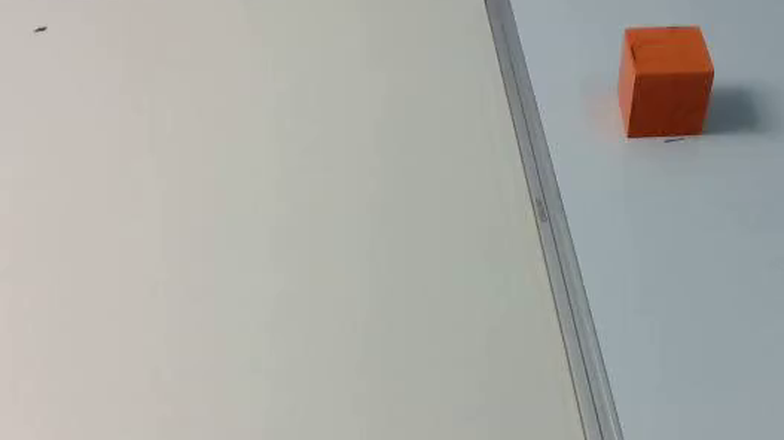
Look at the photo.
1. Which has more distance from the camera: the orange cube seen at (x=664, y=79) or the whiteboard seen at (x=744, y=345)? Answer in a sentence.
Depth comparison of the whiteboard seen at (x=744, y=345) and the orange cube seen at (x=664, y=79): the farther is the orange cube.
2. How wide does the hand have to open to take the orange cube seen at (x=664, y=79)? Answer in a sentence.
The breadth of the orange cube seen at (x=664, y=79) is about 5.8 cm.
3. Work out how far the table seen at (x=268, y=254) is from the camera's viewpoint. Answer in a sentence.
From the lens, the table seen at (x=268, y=254) is about 53.4 cm away.
